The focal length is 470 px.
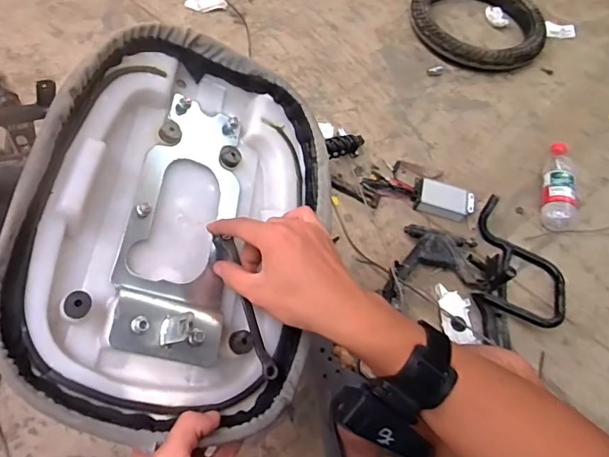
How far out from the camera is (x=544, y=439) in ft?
1.154

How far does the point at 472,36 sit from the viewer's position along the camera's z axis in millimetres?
1330

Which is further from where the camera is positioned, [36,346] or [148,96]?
[148,96]

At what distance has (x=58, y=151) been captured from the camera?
0.348 meters

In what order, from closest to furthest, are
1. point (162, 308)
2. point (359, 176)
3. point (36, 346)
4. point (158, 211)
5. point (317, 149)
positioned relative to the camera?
point (36, 346)
point (162, 308)
point (158, 211)
point (317, 149)
point (359, 176)

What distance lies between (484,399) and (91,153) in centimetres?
35.5

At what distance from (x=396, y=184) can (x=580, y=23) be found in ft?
2.591

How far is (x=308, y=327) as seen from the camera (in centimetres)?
37.2

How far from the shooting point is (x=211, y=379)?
0.412 metres

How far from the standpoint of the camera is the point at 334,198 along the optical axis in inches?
41.20

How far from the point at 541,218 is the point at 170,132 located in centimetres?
90.6

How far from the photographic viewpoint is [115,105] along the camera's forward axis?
0.398 metres

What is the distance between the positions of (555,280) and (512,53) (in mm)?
577

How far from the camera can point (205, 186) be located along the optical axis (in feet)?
1.496

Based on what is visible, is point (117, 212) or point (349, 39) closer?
point (117, 212)

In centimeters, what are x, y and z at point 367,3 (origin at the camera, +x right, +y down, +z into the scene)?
(18.4, -67.4, 136.7)

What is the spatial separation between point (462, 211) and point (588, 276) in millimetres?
273

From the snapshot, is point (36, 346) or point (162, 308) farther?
point (162, 308)

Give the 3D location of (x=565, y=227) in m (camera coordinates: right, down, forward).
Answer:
(0.554, -0.009, 1.072)

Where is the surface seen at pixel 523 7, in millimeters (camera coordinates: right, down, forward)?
(596, -612, 1303)

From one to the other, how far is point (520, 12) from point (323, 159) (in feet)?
3.686

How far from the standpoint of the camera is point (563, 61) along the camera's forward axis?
50.71 inches

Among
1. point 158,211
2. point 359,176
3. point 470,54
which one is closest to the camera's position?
point 158,211
